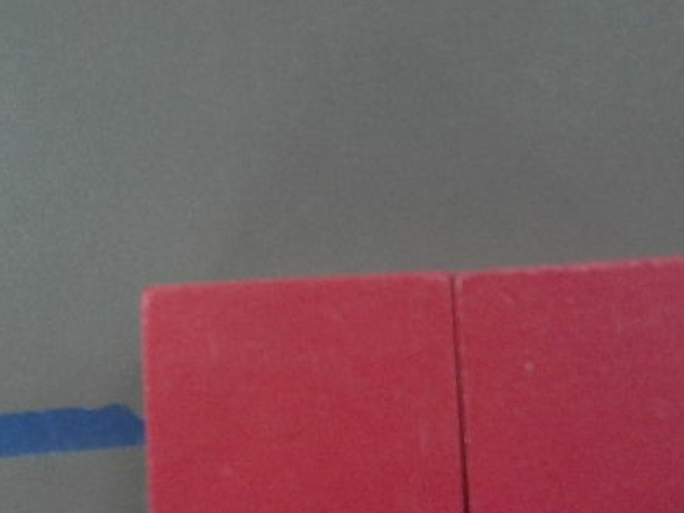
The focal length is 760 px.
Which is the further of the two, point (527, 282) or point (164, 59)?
point (164, 59)

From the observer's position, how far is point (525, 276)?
0.408 ft

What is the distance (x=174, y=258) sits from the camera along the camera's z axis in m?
0.173

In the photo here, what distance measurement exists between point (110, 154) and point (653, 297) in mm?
119

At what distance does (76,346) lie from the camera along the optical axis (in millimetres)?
171

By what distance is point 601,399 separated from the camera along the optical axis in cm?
12.3

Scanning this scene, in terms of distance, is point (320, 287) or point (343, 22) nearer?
point (320, 287)

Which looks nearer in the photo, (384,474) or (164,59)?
(384,474)

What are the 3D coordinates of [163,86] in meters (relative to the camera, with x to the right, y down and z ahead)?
(-0.041, -0.039, 0.176)

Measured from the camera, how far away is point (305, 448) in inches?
4.79

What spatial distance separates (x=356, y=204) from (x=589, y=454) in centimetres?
7.8

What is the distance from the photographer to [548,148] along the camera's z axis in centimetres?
17.7

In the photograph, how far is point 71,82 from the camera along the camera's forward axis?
0.176 metres

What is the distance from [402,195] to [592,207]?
43 millimetres

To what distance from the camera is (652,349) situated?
12.4 centimetres

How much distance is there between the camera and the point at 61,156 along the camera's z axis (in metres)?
0.174

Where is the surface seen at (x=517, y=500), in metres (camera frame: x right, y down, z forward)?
(0.028, 0.039, 0.121)

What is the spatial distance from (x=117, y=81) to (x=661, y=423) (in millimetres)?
134

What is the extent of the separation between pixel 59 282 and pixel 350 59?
0.084 metres

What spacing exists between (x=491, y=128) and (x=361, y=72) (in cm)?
3.2

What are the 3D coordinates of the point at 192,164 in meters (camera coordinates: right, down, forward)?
(-0.034, -0.021, 0.175)
